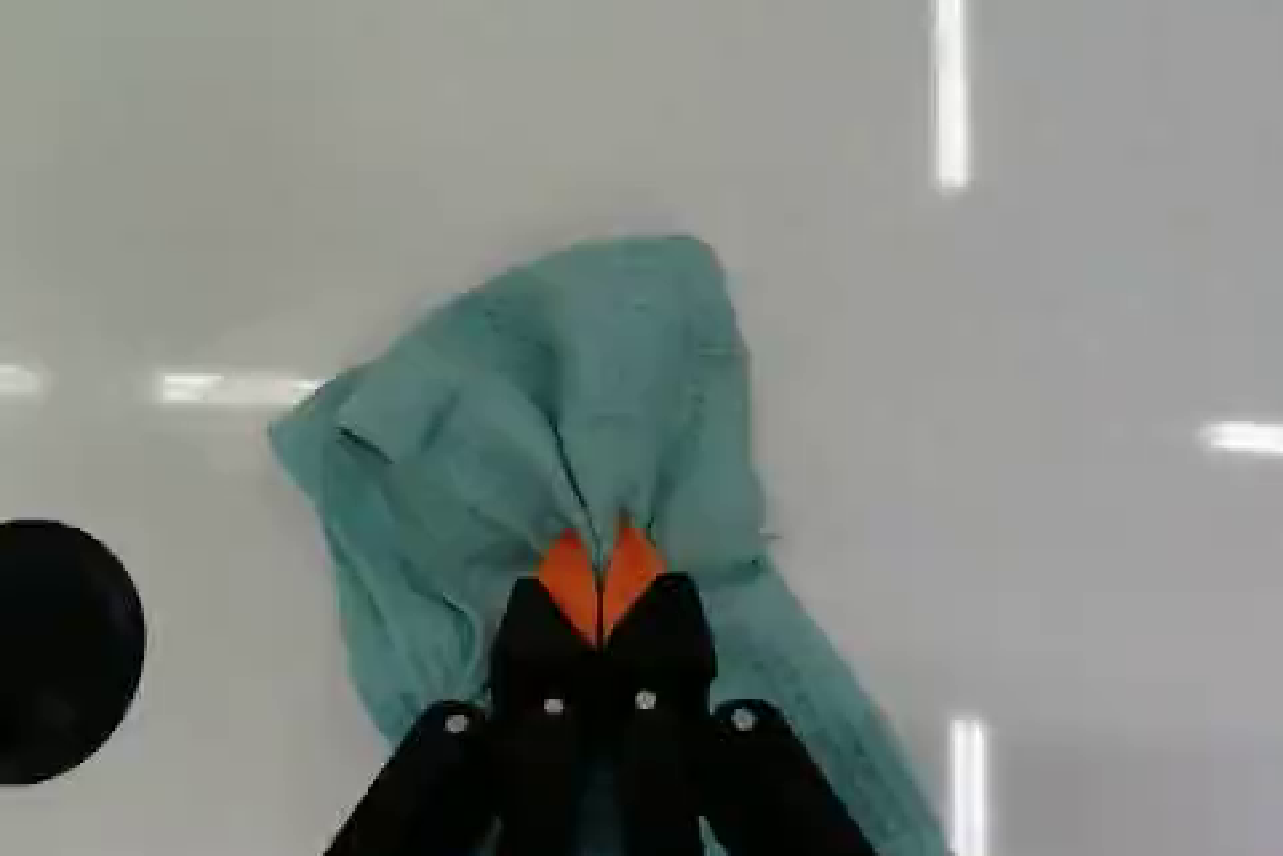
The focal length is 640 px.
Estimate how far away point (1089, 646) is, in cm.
21.3
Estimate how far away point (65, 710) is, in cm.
21.4
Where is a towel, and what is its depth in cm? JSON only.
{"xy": [625, 356], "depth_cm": 20.8}
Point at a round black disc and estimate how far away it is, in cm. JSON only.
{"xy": [25, 652], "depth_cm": 21.6}
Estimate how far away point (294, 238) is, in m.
0.235
